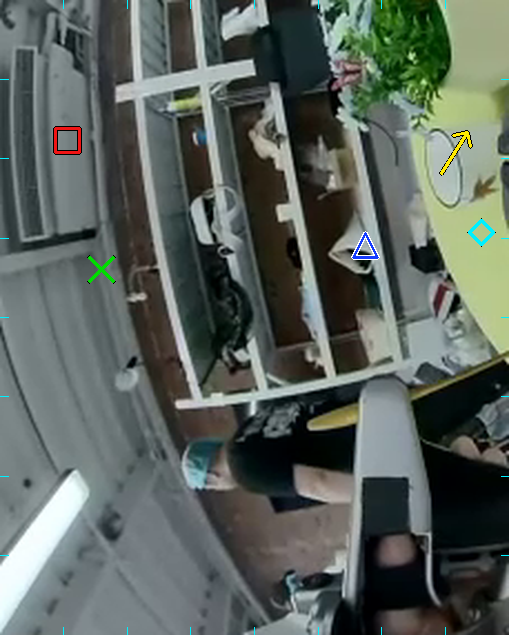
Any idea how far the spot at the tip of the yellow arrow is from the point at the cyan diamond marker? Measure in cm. 21
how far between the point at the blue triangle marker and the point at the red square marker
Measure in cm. 239
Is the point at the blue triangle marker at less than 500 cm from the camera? yes
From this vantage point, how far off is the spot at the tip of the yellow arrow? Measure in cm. 25
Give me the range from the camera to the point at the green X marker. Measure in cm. 296
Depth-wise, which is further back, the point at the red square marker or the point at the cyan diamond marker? point at the red square marker
